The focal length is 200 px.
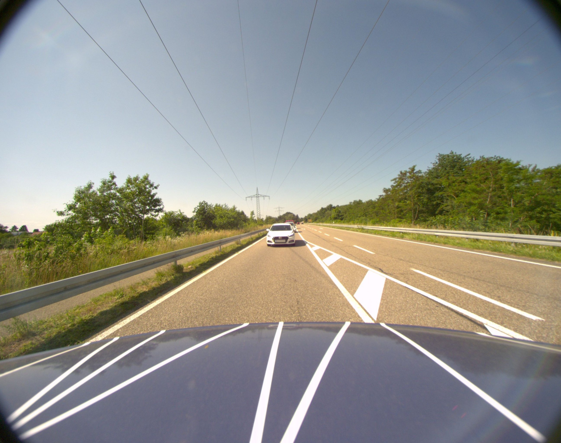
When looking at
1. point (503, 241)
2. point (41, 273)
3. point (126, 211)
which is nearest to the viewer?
point (41, 273)

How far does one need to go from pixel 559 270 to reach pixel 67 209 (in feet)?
87.3

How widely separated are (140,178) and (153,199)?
246 centimetres

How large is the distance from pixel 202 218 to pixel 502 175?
28229 mm

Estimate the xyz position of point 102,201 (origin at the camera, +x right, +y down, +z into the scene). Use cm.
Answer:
(-1673, -207, 1840)

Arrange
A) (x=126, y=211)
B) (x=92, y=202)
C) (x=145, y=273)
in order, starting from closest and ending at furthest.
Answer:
(x=145, y=273) < (x=92, y=202) < (x=126, y=211)

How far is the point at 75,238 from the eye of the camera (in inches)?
659

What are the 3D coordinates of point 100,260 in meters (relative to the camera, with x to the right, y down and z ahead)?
(-7.62, 1.56, 8.30)

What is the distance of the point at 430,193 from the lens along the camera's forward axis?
27862 millimetres

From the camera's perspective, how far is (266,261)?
8.51m

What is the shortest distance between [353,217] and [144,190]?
4321cm

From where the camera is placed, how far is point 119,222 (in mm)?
21894

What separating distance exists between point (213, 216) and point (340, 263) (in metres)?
21.1

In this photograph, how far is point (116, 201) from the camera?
17774mm

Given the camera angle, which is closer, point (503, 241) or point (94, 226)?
point (503, 241)

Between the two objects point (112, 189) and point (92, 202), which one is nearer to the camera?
point (92, 202)

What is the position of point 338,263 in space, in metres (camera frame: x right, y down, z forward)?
(2.20, 1.56, 7.68)

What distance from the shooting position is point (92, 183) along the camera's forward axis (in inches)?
661

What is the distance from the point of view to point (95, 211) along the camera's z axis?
1756cm

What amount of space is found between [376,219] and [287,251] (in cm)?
2972

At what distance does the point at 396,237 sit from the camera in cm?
1561

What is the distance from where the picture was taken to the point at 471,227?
41.6 feet

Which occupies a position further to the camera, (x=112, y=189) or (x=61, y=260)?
(x=112, y=189)
